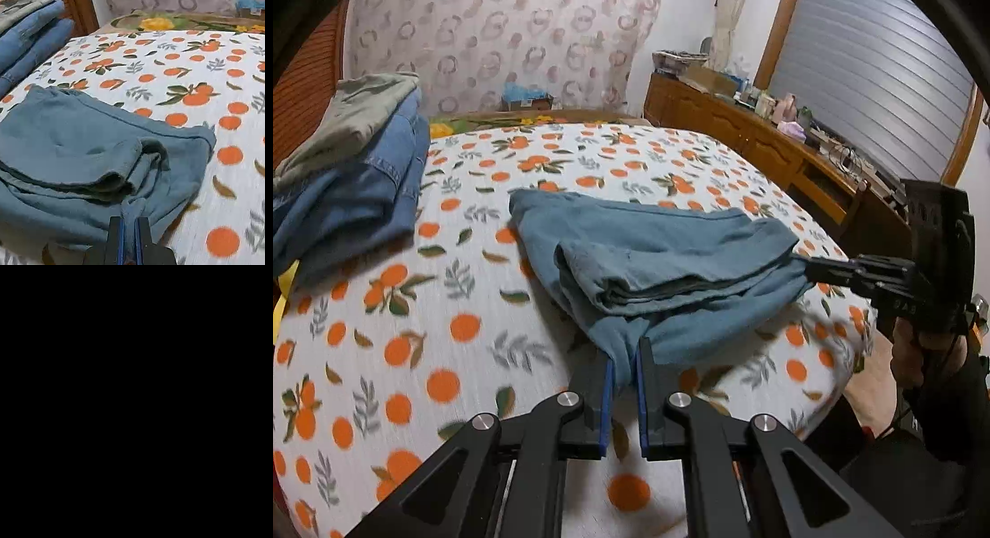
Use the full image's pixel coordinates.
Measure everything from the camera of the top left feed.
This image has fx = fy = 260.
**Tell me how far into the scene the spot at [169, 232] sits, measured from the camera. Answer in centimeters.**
17.0 cm

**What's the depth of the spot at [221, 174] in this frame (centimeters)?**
20.0 cm

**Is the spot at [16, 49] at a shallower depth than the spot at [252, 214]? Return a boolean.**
false

